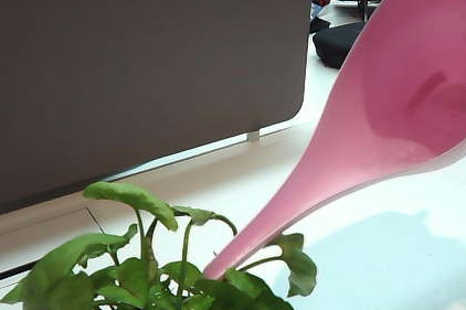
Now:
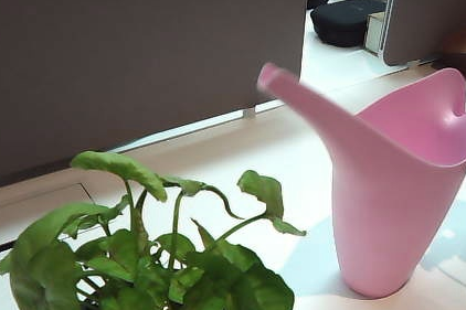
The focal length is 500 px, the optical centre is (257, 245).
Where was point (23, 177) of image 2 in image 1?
[29, 202]
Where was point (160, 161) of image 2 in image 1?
[165, 186]
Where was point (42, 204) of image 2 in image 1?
[47, 230]
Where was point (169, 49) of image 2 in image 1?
[173, 76]
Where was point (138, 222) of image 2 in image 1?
[148, 250]
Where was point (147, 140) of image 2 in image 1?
[151, 165]
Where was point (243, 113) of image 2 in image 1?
[247, 136]
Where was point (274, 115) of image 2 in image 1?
[278, 138]
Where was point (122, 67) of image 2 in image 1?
[127, 95]
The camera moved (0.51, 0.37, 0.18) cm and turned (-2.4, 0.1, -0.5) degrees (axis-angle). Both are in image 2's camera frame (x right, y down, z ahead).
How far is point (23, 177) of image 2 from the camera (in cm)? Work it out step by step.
Same point in image 1: (29, 202)
Lens distortion: small
Corrected for the turn = (29, 202) rotated by (2.4, -0.1, 0.5) degrees = (27, 179)
Disparity in x = 27 - 23 = 4 px, too small to triangulate
Depth ≈ 73.2 cm
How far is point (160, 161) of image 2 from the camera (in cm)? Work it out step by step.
Same point in image 1: (165, 186)
Lens distortion: small
Corrected for the turn = (165, 186) rotated by (2.4, -0.1, 0.5) degrees = (164, 164)
Disparity in x = 164 - 160 = 4 px, too small to triangulate
Depth ≈ 77.8 cm
